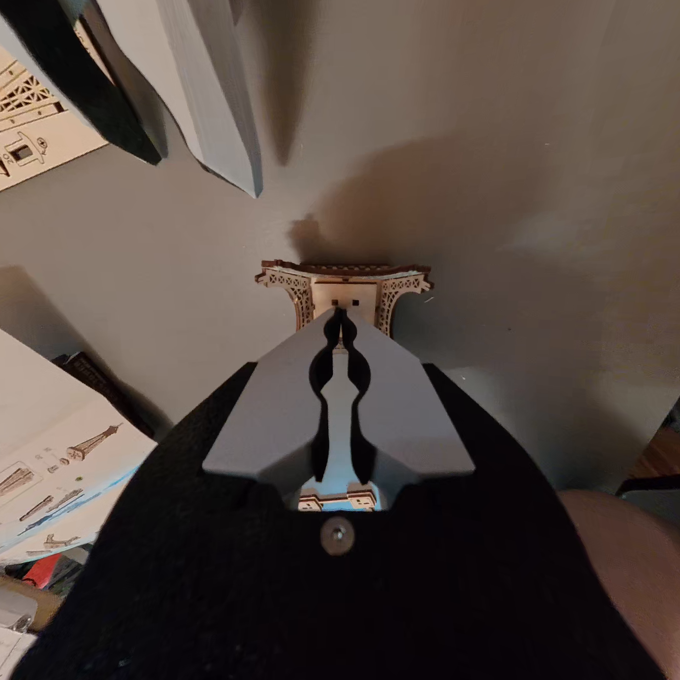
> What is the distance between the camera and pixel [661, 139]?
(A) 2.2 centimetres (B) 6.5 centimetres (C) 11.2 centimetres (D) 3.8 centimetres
(C)
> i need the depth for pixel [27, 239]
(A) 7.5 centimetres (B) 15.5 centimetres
(B)
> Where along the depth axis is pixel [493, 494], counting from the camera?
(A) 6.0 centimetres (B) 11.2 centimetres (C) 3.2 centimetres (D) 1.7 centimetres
(A)
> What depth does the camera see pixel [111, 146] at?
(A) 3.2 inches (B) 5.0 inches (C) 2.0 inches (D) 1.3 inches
(B)
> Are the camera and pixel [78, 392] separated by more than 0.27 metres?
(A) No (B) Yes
(A)
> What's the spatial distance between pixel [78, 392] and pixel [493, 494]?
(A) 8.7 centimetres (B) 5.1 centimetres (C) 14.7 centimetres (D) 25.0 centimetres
(D)
